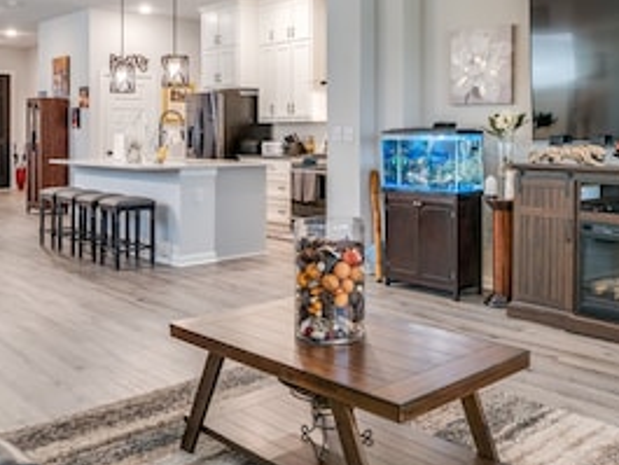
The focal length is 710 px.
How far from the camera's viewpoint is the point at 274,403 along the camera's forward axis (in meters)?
2.97

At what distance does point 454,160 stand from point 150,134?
680 centimetres

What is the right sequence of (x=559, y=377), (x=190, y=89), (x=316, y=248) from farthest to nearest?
(x=190, y=89) > (x=559, y=377) > (x=316, y=248)

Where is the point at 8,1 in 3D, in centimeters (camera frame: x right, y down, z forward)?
(-387, -305, 960)

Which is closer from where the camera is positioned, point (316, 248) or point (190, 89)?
point (316, 248)

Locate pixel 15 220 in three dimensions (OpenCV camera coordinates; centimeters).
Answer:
(-371, -22, 985)

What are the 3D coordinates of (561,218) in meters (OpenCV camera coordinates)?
(1.53, -0.08, 4.16)

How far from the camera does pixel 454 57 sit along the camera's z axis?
5319 mm

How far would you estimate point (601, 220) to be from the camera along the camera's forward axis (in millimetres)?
3945

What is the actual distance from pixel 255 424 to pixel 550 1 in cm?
331

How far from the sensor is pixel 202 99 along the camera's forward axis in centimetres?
967

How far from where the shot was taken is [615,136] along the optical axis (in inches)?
167

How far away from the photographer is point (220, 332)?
2.59m

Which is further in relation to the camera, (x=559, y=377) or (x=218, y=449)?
(x=559, y=377)

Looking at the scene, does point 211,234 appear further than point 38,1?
No

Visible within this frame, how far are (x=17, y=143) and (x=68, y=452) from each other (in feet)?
42.0

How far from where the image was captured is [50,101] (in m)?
10.9

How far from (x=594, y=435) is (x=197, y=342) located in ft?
5.10

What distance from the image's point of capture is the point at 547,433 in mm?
2816

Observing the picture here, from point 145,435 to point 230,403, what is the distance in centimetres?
33

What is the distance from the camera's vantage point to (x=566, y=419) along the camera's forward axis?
2.94 m

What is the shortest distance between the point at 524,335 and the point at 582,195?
2.94 feet

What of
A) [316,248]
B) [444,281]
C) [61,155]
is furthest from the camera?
[61,155]
